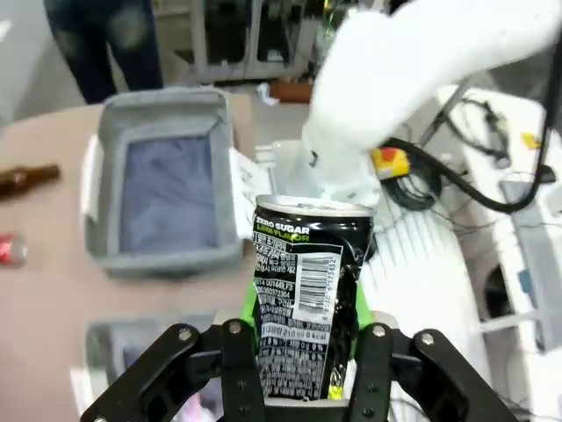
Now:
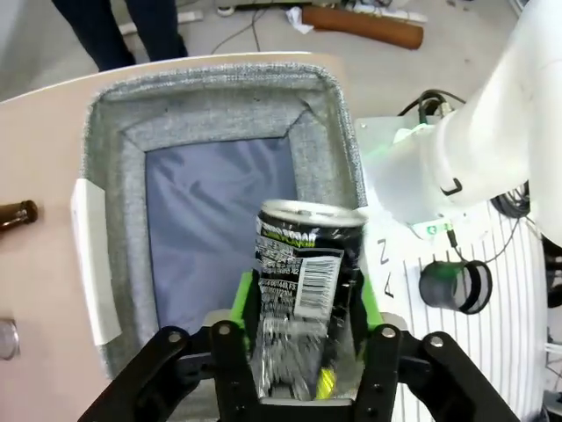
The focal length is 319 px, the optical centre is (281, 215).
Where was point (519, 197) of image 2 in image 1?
[421, 194]
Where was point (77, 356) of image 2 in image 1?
[63, 263]
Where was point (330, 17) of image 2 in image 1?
[291, 89]
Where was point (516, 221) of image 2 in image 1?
[421, 213]
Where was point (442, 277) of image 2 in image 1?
hidden
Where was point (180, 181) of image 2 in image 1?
[146, 159]
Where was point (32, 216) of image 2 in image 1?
[55, 175]
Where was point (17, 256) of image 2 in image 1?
[38, 202]
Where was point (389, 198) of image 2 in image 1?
[291, 188]
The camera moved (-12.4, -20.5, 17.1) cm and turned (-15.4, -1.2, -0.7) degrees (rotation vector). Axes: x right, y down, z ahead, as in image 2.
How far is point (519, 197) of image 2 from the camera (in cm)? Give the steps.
Match in image 1: (421, 194)
Lens distortion: too large to triangulate
Depth ≈ 52.7 cm
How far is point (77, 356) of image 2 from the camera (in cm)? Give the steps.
Match in image 1: (63, 263)
Lens distortion: too large to triangulate
Depth ≈ 28.4 cm
